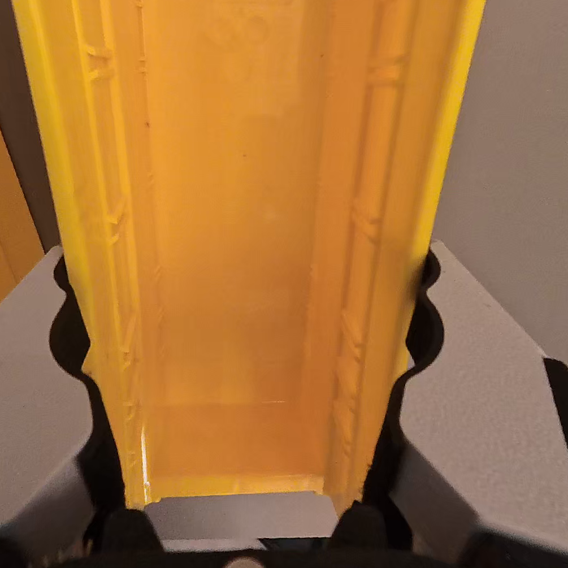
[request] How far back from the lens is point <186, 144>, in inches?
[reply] 7.7 in.
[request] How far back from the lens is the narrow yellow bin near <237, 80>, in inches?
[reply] 7.4 in.
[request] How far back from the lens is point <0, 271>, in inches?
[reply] 8.0 in.
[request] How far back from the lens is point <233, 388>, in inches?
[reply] 9.9 in.
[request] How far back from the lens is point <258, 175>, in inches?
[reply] 8.2 in.
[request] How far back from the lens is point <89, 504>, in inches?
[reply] 2.8 in.
